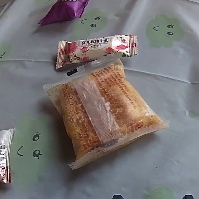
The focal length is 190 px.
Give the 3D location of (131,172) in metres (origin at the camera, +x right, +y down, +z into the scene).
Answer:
(0.023, 0.053, 0.128)

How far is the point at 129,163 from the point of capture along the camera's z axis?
131mm

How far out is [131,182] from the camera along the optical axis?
0.12 m

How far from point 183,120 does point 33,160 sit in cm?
12.9

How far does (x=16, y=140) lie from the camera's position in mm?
159

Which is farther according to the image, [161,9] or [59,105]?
[161,9]

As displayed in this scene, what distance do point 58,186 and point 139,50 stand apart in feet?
0.49

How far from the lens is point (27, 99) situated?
0.594 ft

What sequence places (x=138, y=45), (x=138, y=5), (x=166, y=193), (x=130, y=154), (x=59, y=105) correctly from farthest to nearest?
(x=138, y=5) > (x=138, y=45) > (x=59, y=105) > (x=130, y=154) > (x=166, y=193)

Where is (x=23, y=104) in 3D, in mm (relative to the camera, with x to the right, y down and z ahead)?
(-76, 0, 179)

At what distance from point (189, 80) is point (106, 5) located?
164mm

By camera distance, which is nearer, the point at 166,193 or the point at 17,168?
the point at 166,193

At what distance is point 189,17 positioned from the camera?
220 millimetres

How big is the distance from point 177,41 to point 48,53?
144mm

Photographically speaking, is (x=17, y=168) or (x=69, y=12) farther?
(x=69, y=12)

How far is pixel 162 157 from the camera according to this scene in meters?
0.13

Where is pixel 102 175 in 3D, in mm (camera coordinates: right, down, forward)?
(1, 55, 130)

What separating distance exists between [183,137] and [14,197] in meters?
0.15

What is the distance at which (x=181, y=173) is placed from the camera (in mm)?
120

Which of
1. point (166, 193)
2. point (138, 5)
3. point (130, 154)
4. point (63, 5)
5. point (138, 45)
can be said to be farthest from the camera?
point (138, 5)

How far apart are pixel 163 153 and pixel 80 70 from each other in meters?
0.10

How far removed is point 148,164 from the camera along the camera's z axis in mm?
129

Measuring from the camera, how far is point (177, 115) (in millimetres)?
147
